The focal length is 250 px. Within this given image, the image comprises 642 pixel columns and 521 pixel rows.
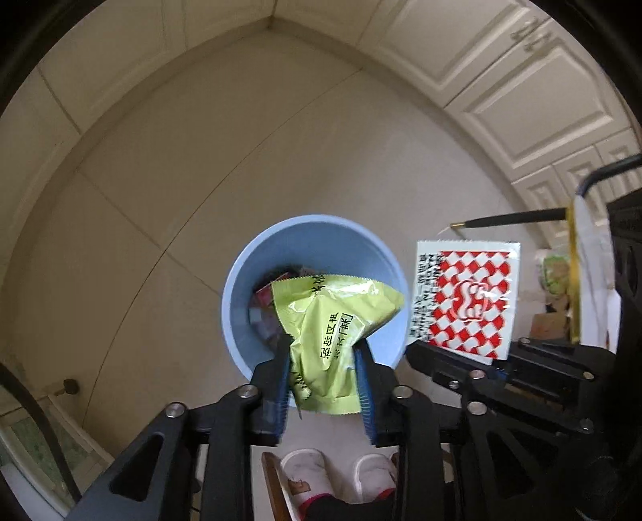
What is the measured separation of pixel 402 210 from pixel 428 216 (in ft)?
0.327

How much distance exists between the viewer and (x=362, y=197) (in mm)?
661

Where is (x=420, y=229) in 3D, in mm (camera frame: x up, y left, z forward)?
(155, -288, 713)

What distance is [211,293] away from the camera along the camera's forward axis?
0.562m

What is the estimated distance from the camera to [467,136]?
0.790 meters

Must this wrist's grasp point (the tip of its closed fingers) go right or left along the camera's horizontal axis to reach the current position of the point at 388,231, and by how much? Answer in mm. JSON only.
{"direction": "right", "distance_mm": 177}

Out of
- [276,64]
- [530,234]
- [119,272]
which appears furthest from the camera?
[530,234]

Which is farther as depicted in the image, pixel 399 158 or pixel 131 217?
pixel 399 158

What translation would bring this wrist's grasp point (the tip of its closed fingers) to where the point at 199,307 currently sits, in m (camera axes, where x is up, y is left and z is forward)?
(-0.024, 0.287, 0.419)

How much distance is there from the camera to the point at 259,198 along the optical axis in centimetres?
59.0

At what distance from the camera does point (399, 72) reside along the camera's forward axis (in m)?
0.717

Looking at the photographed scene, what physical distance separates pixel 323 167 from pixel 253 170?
0.183 metres

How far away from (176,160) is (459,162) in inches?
37.41

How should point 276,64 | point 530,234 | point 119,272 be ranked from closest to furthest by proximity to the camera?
point 119,272 → point 276,64 → point 530,234

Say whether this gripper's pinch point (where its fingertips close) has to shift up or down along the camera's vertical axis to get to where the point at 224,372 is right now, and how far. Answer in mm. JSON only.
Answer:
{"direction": "down", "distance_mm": 177}

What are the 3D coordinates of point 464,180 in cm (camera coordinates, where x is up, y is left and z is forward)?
(37.9, -52.7, 80.0)

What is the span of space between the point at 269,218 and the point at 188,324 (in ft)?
1.040

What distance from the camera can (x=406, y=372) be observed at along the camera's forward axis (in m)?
0.699

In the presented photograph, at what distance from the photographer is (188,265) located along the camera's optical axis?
0.538 m

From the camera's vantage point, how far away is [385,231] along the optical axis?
674 mm

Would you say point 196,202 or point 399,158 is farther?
point 399,158

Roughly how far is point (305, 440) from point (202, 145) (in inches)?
32.87

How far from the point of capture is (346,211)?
0.643 meters

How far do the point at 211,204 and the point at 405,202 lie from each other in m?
0.533

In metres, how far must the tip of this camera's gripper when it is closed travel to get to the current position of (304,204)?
0.536

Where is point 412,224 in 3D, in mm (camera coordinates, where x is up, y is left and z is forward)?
(167, -260, 705)
